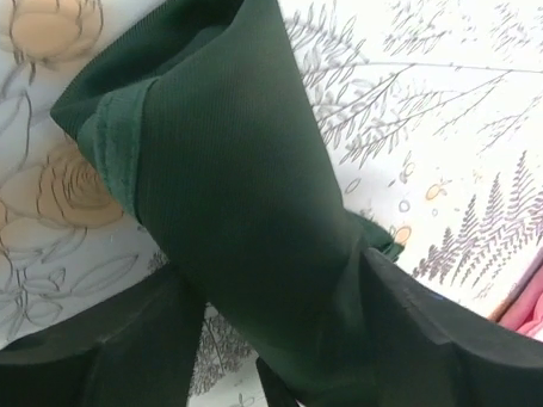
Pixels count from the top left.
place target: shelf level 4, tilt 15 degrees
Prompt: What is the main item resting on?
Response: The green fabric is on a white surface with a floral and leaf pattern.

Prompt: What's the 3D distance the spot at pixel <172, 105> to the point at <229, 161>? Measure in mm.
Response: 19

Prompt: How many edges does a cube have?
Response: Twelve edges

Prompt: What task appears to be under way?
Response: The gripper seems to be handling or folding a piece of fabric.

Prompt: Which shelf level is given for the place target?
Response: Level 4

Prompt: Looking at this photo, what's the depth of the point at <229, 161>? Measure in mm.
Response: 109

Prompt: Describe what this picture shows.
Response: A folded dark green piece of fabric lies on a white surface printed with flowers and leaves, with dark gripper fingers at the bottom and something pink at the right edge.

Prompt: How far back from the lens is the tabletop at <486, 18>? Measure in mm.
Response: 166

